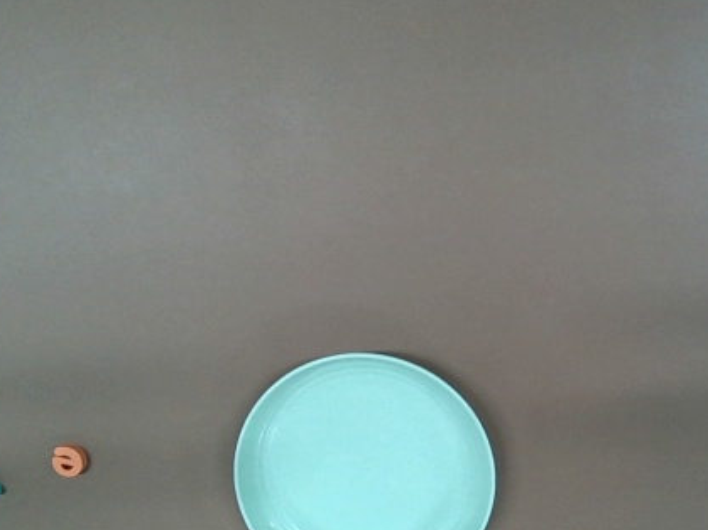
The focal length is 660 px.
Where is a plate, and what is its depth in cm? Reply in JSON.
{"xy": [364, 458], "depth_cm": 51.2}
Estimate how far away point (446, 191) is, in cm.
47.4
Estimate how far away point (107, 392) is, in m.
0.518
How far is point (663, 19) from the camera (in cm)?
44.5
